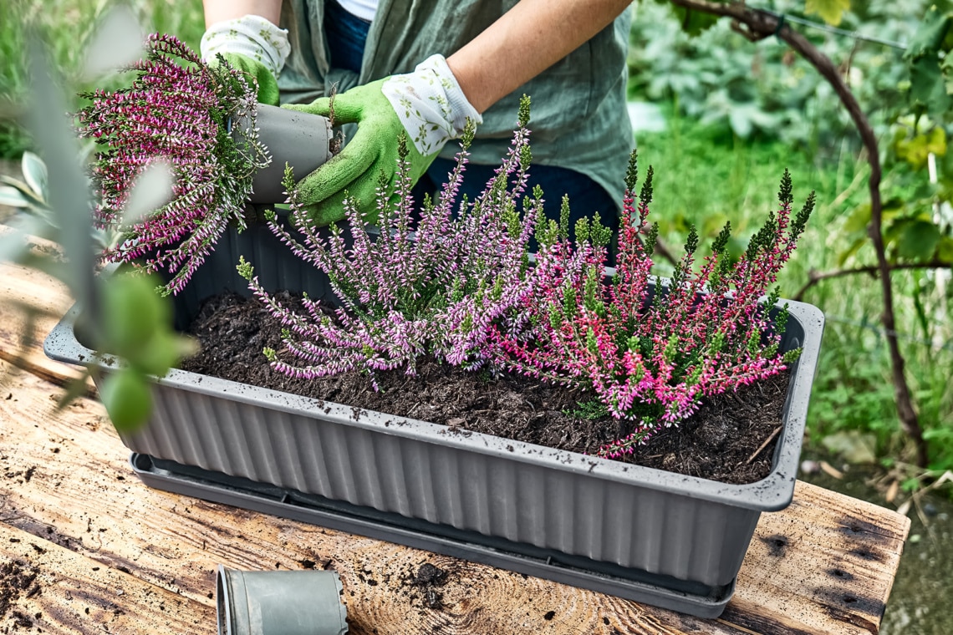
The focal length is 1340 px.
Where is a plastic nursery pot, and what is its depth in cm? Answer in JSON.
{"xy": [288, 149], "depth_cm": 125.6}
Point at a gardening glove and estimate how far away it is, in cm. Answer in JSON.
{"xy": [379, 135], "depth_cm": 129.1}
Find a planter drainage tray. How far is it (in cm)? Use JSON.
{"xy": [435, 538], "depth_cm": 118.2}
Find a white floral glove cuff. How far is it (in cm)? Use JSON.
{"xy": [430, 104], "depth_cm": 133.3}
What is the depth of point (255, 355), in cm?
127.0
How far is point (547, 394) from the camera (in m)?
1.203
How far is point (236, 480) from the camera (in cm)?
123.9
